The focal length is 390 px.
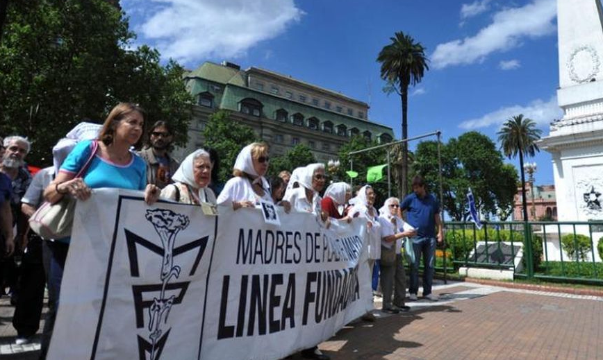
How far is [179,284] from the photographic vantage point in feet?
9.58

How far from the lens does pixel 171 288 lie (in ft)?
9.42

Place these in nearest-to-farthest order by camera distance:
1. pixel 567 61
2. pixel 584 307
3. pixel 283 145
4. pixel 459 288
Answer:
1. pixel 584 307
2. pixel 459 288
3. pixel 567 61
4. pixel 283 145

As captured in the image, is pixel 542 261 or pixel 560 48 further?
pixel 560 48

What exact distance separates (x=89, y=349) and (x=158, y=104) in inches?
813

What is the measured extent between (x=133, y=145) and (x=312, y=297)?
7.37ft

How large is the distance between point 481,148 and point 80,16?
44.0 meters

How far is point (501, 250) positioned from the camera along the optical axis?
394 inches

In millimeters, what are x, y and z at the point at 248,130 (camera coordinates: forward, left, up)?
(43141, 5721, 5532)

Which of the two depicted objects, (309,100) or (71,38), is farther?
(309,100)

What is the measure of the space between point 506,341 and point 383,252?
7.18ft

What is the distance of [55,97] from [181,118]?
21.7 feet

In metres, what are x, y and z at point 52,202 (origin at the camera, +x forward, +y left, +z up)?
(2.53, 1.52, -0.13)

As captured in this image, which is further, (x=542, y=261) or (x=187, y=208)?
(x=542, y=261)

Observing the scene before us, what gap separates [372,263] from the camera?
19.0 feet

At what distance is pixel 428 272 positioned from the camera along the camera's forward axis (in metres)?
7.44

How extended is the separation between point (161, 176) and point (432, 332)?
3855mm

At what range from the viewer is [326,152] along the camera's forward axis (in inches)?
2464

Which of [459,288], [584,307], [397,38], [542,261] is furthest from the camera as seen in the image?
[397,38]

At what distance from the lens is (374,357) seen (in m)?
4.08

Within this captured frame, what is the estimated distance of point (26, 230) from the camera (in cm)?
456

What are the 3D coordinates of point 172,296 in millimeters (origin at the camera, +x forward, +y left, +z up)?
(2875, 905, -825)

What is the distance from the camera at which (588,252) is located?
1153 centimetres
